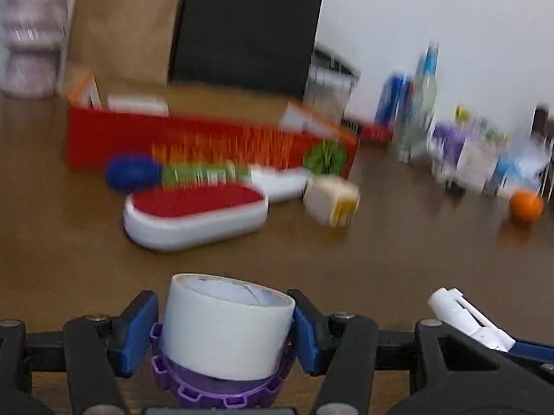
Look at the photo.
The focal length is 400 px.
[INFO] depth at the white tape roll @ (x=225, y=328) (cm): 11
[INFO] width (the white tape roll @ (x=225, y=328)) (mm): 38
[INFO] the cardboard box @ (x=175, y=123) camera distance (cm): 40
